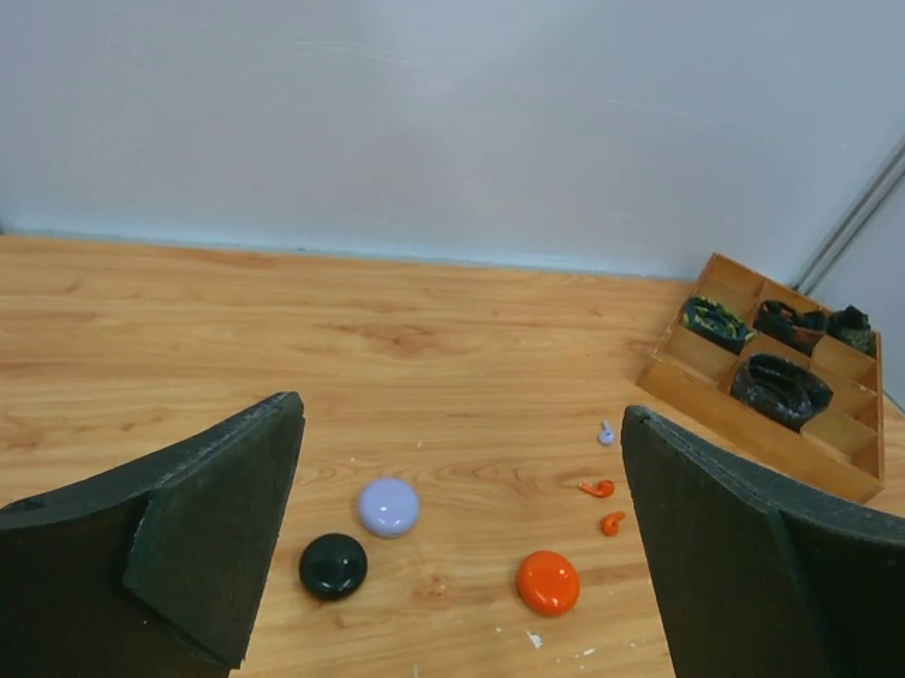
the orange disc left/right of gripper:
Right
forward reach from the fingertips to the orange disc:
54 mm
